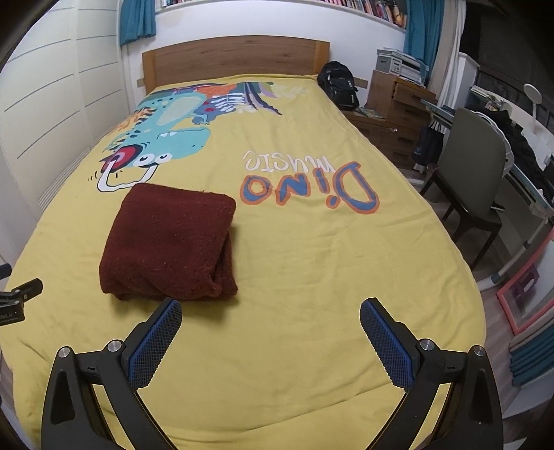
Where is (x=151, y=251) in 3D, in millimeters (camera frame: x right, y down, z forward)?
(-193, 22, 302)

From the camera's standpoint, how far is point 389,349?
73mm

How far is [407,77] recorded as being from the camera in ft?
3.861

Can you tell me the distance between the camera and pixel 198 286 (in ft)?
0.926

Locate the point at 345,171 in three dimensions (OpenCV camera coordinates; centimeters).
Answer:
(22.2, -20.4, 60.9)

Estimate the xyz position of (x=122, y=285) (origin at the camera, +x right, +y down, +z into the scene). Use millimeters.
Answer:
(-243, 76, 276)

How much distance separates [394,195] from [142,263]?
0.634 m

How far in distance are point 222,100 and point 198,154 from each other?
0.748m

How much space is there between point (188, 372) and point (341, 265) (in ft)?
1.050

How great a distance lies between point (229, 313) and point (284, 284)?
105mm

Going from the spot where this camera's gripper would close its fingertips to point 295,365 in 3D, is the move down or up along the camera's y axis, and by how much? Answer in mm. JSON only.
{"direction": "down", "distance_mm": 150}

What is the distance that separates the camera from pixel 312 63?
133.7 centimetres

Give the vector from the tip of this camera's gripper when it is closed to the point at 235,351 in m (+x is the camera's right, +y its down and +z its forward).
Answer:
(-0.057, 0.133, 0.153)

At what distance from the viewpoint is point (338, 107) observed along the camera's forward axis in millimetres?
1426

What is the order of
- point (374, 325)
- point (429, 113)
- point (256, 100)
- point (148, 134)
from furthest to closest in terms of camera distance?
point (429, 113), point (256, 100), point (148, 134), point (374, 325)

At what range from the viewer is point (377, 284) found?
0.357m

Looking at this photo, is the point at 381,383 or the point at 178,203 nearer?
the point at 381,383

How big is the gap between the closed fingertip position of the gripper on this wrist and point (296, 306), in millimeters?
219

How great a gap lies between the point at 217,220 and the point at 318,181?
0.324 meters

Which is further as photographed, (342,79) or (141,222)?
(342,79)

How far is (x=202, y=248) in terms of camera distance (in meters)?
0.303

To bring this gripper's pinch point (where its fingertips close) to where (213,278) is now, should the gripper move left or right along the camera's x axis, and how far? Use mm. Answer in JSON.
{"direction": "left", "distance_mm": 90}

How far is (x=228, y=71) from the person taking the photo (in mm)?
1349

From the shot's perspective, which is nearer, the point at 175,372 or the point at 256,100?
the point at 175,372

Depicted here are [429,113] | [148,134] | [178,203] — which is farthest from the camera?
[429,113]

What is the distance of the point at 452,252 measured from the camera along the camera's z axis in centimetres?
41.4

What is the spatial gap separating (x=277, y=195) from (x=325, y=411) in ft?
1.472
